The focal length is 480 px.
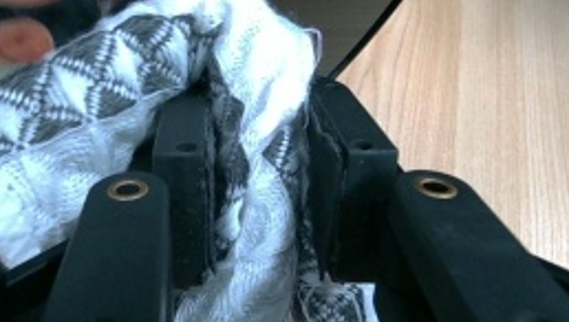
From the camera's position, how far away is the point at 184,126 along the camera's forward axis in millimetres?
83

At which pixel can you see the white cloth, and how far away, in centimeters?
(117,84), 8.1 centimeters

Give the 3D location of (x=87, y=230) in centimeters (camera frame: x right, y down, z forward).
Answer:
(-2.6, 0.9, 6.2)

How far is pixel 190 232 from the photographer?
80 millimetres

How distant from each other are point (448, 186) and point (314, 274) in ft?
0.098

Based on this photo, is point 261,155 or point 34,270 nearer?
point 34,270

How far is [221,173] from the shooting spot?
0.090 meters

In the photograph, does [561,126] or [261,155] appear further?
[561,126]

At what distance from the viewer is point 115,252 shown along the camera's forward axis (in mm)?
59

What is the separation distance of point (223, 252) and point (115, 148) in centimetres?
2.8

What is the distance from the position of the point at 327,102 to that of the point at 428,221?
0.034 meters

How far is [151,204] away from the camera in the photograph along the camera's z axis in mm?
68

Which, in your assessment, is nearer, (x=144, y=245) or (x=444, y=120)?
(x=144, y=245)

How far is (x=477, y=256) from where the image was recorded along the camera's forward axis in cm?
6.5

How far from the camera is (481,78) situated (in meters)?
0.217

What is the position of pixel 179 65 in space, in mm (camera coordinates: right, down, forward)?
(-20, -18, 88)

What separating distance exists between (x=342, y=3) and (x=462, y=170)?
91 millimetres

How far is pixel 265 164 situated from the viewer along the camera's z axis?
8.9cm
